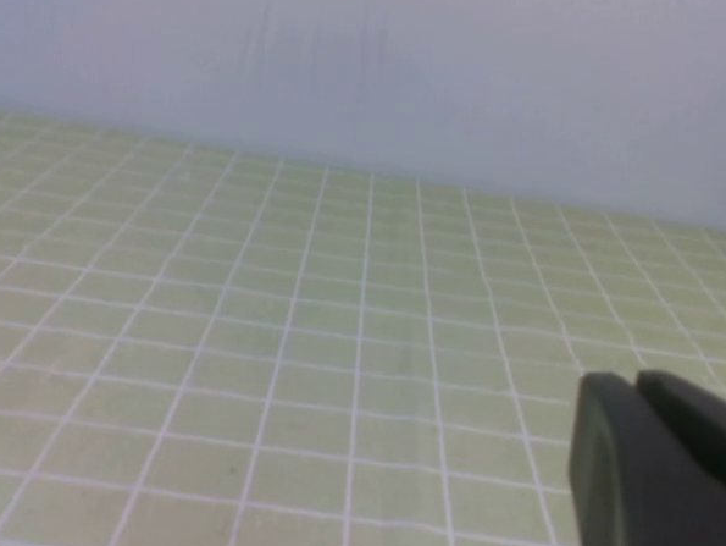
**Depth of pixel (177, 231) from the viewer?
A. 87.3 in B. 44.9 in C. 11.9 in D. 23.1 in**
D

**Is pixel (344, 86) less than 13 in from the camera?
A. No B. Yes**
A

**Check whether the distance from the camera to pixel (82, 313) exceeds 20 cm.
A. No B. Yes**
B

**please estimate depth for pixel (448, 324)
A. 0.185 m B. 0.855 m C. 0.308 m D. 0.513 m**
D

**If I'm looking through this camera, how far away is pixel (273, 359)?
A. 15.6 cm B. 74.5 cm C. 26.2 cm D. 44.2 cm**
D

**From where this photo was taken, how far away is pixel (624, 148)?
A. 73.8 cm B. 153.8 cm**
A

